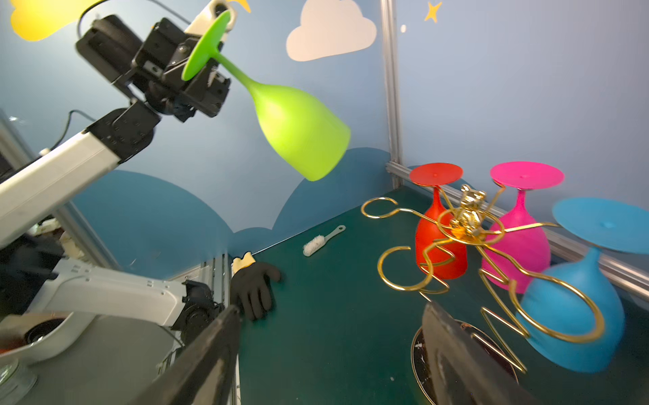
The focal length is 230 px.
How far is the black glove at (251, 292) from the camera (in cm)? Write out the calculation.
Real size ≈ 13.7 cm
Edges: (245, 313), (261, 262)
Size in pixels = √((261 - 245)² + (313 - 262)²) = 53 px
Depth = focal length × real size / size in pixels = 230 × 13.7 / 53 = 59.5 cm
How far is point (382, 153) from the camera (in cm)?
93.2
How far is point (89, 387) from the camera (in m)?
0.500
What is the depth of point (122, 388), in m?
0.484
